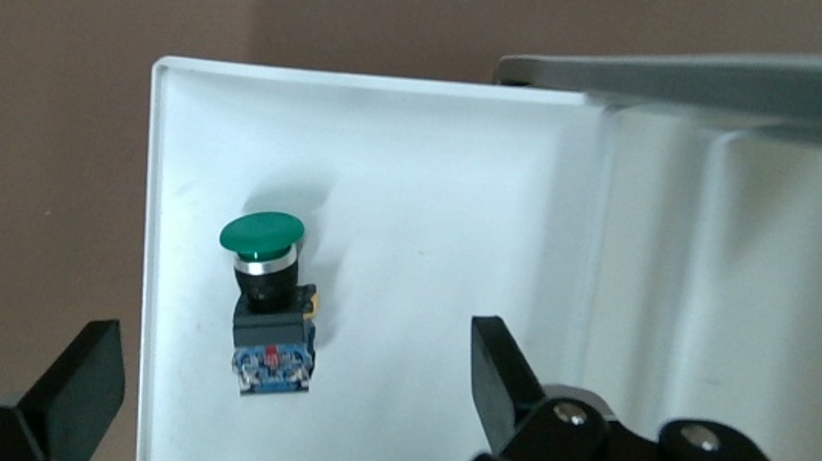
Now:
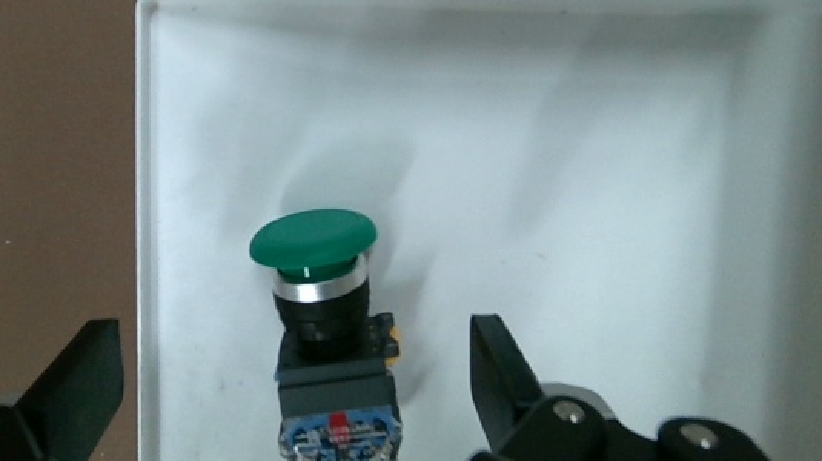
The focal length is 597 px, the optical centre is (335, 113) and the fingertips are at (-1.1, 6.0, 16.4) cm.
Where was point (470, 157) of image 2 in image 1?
[376, 184]
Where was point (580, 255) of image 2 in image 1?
[448, 254]
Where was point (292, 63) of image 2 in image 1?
[259, 113]
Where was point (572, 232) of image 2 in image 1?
[443, 239]
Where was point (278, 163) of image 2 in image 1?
[245, 178]
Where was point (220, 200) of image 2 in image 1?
[204, 200]
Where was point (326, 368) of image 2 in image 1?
[264, 317]
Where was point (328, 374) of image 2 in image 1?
[265, 320]
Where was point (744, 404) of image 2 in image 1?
[566, 361]
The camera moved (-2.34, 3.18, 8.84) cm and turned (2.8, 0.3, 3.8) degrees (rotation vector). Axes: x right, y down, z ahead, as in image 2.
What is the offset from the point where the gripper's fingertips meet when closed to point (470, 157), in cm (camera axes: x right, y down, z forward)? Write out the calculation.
In image 1: (376, 184)
Lens distortion: small
Without the rotation = (376, 184) rotated by (-2.8, -0.3, -3.8) degrees = (379, 211)
Disparity in x = 379 − 470 = -91 px
Pixels from centre = 379 − 335 = 44 px
Depth = (focal length × move right − pixels from centre × move ahead) ÷ disparity = (597 × (-2.34) − 44 × 8.84) ÷ (-91) = (-1396.98 − 388.96) ÷ (-91) = -1785.94 ÷ (-91) = 19.6 cm
Right of the camera = (x − centre x) × depth ÷ focal length = (470 − 335) × 19.6 ÷ 597 = 4.4 cm
Down from the camera = (y − centre y) × depth ÷ focal length = (157 − 113) × 19.6 ÷ 597 = 1.4 cm
From the fingertips = (right, down, depth) − fingertips = (4.4, 1.4, 19.6) − (-1.1, 6.0, 16.4) = (5.5, -4.6, 3.2) cm
Would the fingertips close on that exact spot? no
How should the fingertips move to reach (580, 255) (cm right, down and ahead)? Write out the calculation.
In image 1: (448, 254)
Lens distortion: small
Without the rotation = (448, 254) rotated by (-2.8, -0.3, -3.8) degrees = (456, 277)
Disparity in x = 456 − 580 = -124 px
Pixels from centre = 456 − 335 = 121 px
Depth = (focal length × move right − pixels from centre × move ahead) ÷ disparity = (597 × (-2.34) − 121 × 8.84) ÷ (-124) = (-1396.98 − 1069.64) ÷ (-124) = -2466.62 ÷ (-124) = 19.9 cm
Right of the camera = (x − centre x) × depth ÷ focal length = (580 − 335) × 19.9 ÷ 597 = 8.2 cm
Down from the camera = (y − centre y) × depth ÷ focal length = (255 − 113) × 19.9 ÷ 597 = 4.7 cm
From the fingertips = (right, down, depth) − fingertips = (8.2, 4.7, 19.9) − (-1.1, 6.0, 16.4) = (9.3, -1.3, 3.5) cm
Would the fingertips close on that exact spot? no
